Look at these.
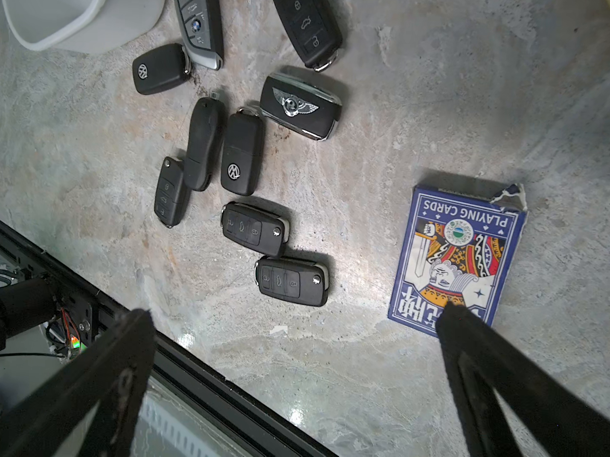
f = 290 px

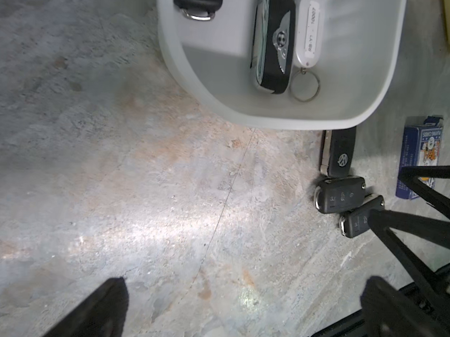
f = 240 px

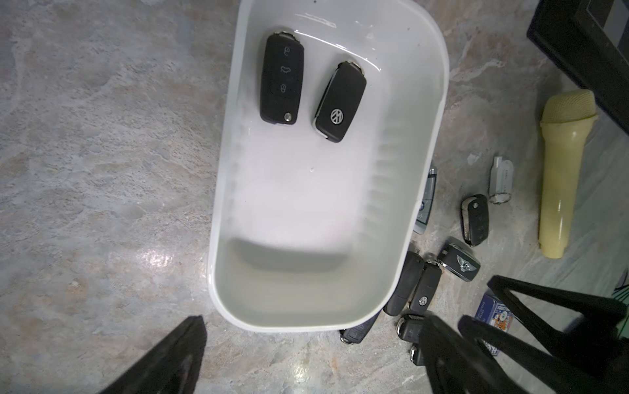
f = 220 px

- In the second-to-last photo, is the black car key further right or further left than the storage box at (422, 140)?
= left
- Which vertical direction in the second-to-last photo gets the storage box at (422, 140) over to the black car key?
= down
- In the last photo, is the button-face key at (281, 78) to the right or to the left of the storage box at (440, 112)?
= left
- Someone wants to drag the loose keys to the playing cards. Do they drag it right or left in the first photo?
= right
